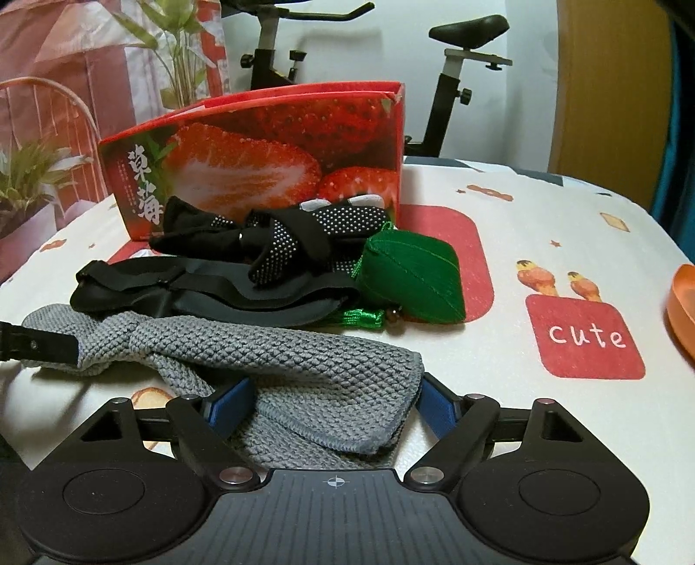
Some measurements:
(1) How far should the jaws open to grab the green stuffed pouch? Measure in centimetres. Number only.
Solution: 5.9
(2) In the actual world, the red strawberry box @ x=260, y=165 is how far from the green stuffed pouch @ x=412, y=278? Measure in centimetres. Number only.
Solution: 15.2
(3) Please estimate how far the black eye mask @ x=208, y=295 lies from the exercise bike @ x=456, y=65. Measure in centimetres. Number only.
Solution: 92.3
